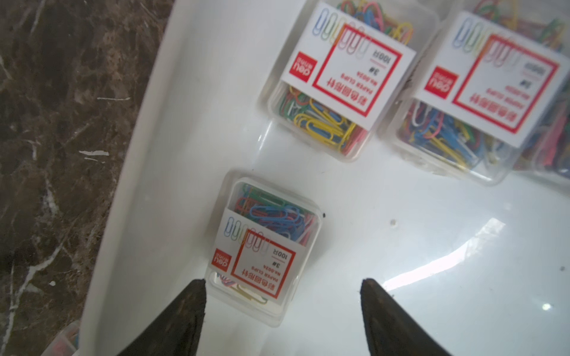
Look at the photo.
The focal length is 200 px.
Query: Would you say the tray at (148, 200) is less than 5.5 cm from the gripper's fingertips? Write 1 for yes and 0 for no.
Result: 0
